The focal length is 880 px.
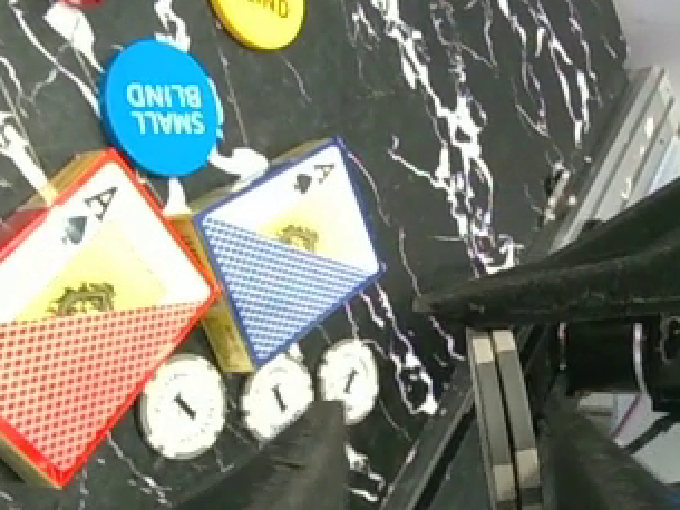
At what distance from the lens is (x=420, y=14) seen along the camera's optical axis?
1.556ft

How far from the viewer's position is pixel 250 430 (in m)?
0.363

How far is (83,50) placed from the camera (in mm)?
321

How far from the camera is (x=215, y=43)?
0.367 meters

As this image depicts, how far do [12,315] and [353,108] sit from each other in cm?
20.8

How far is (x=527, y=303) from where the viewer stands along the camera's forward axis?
0.448 feet

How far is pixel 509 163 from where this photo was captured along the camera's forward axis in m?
0.537

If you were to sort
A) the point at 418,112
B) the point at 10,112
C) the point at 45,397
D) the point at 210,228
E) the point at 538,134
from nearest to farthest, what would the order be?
the point at 45,397 → the point at 10,112 → the point at 210,228 → the point at 418,112 → the point at 538,134

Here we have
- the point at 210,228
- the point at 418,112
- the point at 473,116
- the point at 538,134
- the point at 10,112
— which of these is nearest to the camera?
the point at 10,112

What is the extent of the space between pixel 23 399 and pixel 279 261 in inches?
4.61

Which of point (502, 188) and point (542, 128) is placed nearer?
point (502, 188)

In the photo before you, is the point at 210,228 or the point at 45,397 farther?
the point at 210,228

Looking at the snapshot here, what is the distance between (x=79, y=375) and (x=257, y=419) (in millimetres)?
96

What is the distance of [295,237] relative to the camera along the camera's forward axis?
364mm

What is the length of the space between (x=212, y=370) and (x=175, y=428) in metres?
0.027

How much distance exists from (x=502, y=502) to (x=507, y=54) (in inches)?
17.68

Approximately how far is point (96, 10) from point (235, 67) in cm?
6.4

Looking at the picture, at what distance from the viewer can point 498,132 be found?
529 mm

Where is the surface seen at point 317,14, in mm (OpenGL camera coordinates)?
(-9, 110, -413)

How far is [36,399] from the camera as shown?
276mm

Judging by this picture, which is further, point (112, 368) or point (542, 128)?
point (542, 128)

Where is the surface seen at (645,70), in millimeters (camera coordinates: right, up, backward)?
(254, 154, -711)

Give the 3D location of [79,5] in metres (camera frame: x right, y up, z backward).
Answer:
(-0.088, 0.086, -0.322)
